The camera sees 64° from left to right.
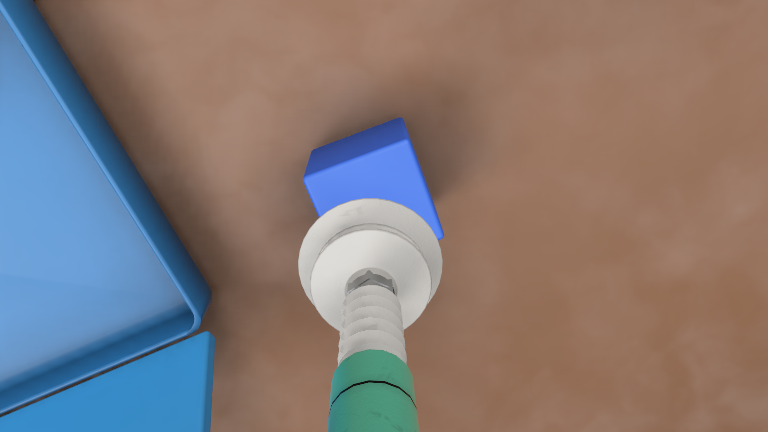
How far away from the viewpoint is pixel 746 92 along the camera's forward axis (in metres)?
0.30

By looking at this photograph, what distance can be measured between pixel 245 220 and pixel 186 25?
97 millimetres

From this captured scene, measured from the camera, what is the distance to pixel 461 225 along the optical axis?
31.5 cm

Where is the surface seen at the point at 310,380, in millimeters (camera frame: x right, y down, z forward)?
(-42, 93, 345)

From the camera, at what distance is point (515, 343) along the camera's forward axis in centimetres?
34.1

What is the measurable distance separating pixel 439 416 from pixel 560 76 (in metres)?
0.20

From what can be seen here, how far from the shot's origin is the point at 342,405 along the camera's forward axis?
0.12 meters

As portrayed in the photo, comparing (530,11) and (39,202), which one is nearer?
(530,11)

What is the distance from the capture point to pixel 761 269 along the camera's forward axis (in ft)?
1.08

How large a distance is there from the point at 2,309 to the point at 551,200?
0.29 metres

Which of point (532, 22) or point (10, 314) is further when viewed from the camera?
point (10, 314)

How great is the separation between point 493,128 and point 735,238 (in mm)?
146

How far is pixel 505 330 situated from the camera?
0.34m

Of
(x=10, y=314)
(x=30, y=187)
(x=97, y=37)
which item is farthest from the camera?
(x=10, y=314)

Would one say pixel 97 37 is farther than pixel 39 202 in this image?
No

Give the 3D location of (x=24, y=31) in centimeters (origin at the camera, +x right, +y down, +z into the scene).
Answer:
(-14.8, -7.6, 25.0)

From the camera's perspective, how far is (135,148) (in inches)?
11.64

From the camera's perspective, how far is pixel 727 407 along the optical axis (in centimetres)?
36.2

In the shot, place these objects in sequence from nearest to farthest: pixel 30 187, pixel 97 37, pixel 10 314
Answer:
pixel 97 37 → pixel 30 187 → pixel 10 314

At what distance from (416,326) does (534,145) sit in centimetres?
11.6

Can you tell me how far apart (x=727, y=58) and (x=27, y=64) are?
326 mm

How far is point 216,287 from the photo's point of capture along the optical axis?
323 millimetres

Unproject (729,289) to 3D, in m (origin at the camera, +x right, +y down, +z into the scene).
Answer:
(0.189, 0.040, 0.334)
